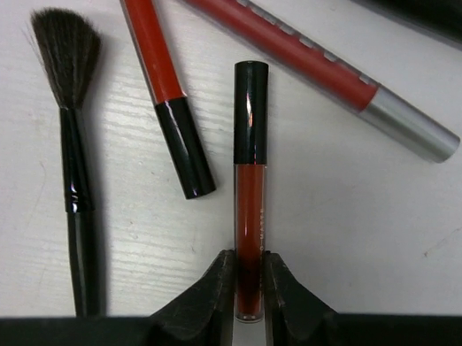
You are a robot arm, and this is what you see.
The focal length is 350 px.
### Let me know the depth of the long powder brush. No need to be exact.
Approx. 12 cm.

### please estimate depth for the black cap at (250, 74)
No need to be exact.
Approx. 13 cm.

### What's the span of the black cap at (250, 74) along its longest direction? No need to be exact.
Approx. 4 cm.

